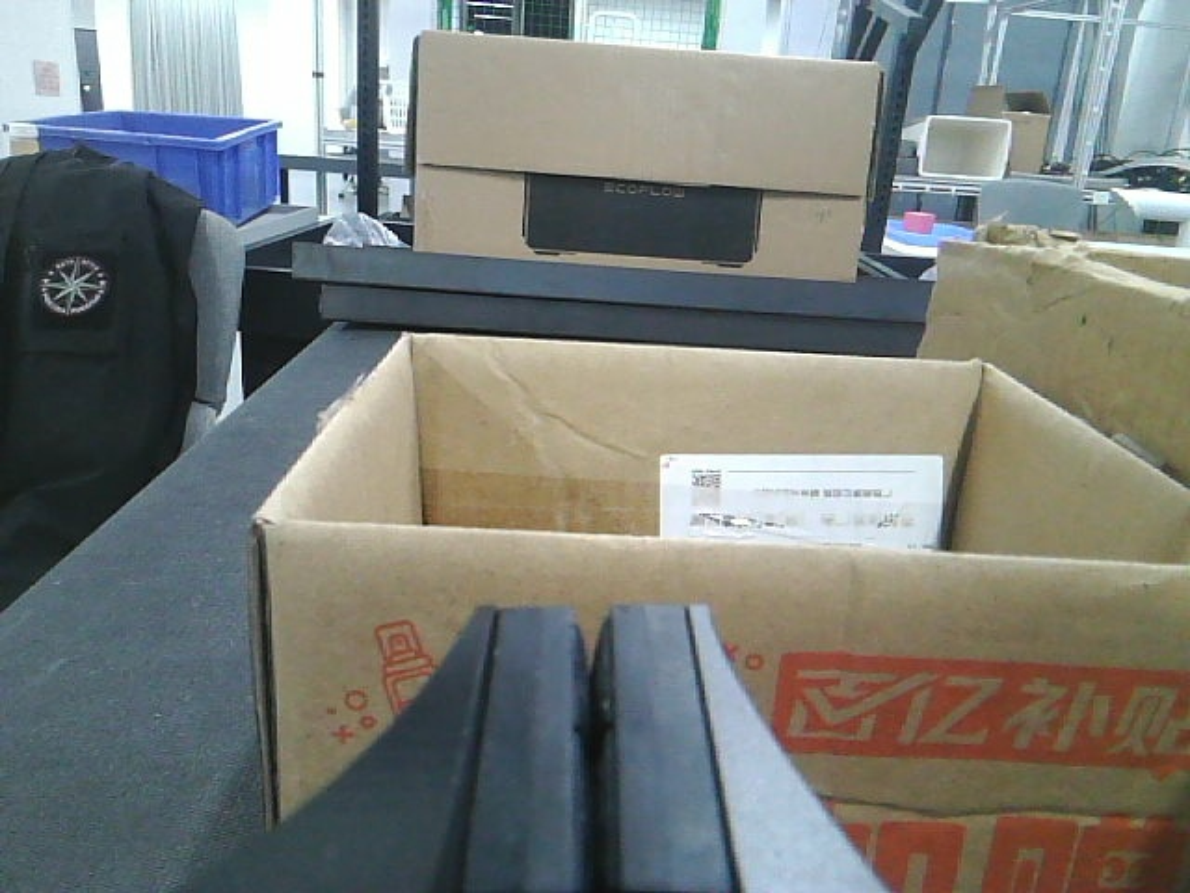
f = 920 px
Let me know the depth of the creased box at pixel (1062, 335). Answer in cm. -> around 38.3 cm
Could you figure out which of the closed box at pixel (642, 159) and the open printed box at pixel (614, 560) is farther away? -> the closed box
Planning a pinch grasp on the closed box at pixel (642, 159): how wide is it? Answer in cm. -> around 21.3 cm
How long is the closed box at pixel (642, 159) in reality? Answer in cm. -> around 47.0 cm
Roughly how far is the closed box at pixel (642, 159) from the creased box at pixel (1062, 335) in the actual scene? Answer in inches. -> around 23.3 in
